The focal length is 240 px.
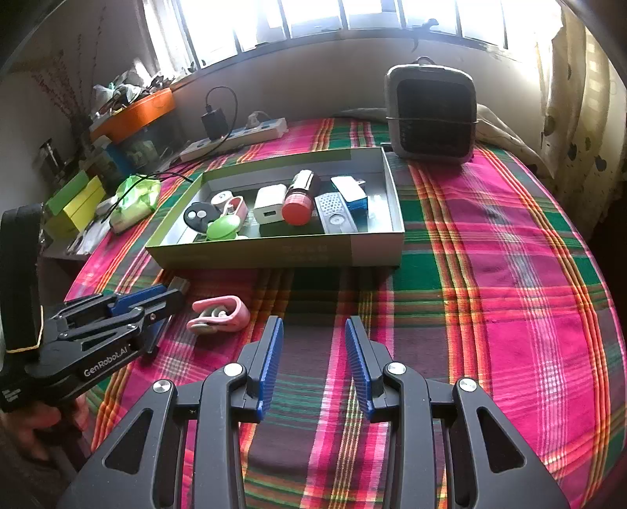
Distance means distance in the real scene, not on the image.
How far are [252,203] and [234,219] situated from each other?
75 millimetres

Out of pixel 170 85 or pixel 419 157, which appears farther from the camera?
pixel 170 85

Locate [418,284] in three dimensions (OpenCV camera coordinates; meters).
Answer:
(0.077, 0.016, 0.163)

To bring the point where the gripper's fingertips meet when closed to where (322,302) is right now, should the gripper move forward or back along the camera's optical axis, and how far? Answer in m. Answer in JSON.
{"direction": "forward", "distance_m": 0.040}

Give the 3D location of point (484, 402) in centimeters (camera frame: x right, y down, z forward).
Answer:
(5.6, 4.5, 5.3)

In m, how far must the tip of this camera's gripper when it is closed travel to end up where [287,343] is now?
0.04

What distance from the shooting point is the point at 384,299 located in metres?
0.16

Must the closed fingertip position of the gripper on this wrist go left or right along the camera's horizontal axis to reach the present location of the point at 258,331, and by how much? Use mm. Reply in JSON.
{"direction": "left", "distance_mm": 39}

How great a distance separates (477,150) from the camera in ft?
0.96

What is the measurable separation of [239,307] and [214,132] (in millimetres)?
464

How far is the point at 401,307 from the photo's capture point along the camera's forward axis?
0.15 m

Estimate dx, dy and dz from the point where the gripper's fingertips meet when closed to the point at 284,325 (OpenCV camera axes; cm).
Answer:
(-2.0, 0.7, 3.4)

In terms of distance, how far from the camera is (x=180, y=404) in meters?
0.06

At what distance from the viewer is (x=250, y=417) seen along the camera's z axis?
0.07 m

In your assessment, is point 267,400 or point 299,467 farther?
point 299,467

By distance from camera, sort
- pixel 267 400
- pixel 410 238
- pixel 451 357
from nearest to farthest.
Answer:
1. pixel 267 400
2. pixel 451 357
3. pixel 410 238

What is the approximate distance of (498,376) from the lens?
105 mm

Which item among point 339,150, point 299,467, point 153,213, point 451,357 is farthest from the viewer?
point 153,213

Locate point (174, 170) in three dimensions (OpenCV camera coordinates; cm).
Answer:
(-31.4, -21.1, 45.9)

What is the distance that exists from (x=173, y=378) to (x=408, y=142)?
1.132 ft

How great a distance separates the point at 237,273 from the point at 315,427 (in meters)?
0.14

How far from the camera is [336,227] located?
0.18 meters

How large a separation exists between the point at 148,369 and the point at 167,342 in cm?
3.2

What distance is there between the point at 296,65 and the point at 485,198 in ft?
1.69

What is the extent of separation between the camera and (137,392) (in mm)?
138

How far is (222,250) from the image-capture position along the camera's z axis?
0.19 meters

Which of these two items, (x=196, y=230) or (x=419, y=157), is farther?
(x=419, y=157)
